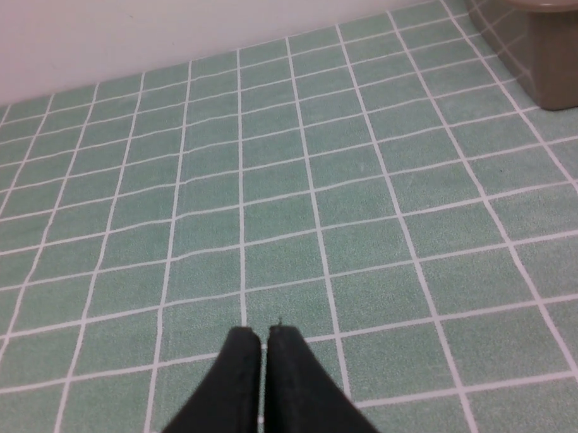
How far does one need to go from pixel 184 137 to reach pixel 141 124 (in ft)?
0.179

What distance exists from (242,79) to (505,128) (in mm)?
230

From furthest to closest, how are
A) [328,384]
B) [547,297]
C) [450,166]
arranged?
1. [450,166]
2. [547,297]
3. [328,384]

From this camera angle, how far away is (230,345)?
10.3 cm

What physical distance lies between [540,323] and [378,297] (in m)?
0.075

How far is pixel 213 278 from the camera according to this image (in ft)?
1.084

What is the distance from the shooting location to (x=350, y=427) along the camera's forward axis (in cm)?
7.8

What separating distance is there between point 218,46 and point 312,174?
0.234 metres

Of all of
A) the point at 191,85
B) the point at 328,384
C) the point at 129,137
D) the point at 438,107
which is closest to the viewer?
the point at 328,384

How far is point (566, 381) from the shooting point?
0.826 ft

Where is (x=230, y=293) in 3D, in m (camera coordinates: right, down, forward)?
(-0.033, 0.043, 0.320)

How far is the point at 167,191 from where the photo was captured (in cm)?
40.3

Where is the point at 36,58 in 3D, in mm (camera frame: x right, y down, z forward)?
(-243, -153, 540)

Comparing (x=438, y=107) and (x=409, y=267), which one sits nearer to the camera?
(x=409, y=267)

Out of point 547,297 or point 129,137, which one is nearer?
point 547,297

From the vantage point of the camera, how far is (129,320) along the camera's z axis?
1.035 ft

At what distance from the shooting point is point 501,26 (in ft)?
1.360

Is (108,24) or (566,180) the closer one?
(566,180)

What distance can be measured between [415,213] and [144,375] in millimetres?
181

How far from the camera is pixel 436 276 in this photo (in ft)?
1.005

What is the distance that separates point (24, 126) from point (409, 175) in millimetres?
358

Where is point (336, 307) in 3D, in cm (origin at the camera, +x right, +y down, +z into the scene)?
(2.5, 4.8, 30.1)

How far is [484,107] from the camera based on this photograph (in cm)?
41.7
